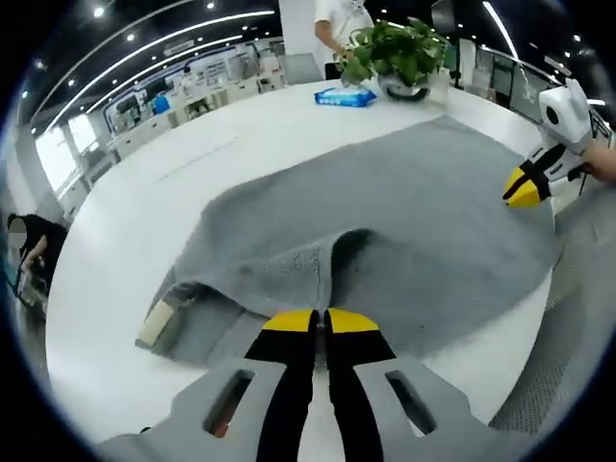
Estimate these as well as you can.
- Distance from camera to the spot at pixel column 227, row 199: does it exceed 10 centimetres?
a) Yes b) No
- a
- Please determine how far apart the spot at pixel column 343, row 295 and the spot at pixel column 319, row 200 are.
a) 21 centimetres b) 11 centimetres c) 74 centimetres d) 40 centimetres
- b
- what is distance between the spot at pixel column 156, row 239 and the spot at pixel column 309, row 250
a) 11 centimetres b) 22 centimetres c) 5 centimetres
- b
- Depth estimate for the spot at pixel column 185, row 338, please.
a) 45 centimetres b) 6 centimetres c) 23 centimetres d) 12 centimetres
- d
